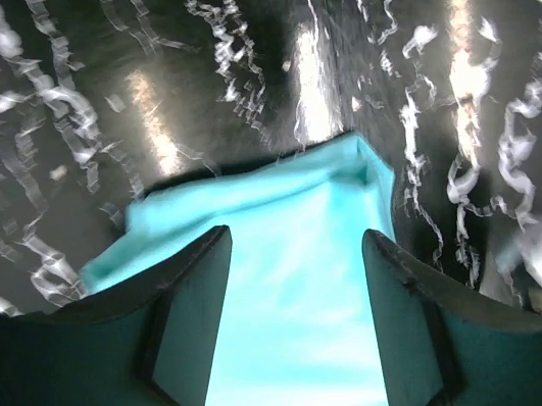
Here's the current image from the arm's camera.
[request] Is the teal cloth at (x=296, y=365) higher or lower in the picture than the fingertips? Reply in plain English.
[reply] The teal cloth at (x=296, y=365) is lower in the picture.
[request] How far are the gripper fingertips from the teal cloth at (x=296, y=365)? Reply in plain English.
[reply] The teal cloth at (x=296, y=365) is 0.178 meters away.
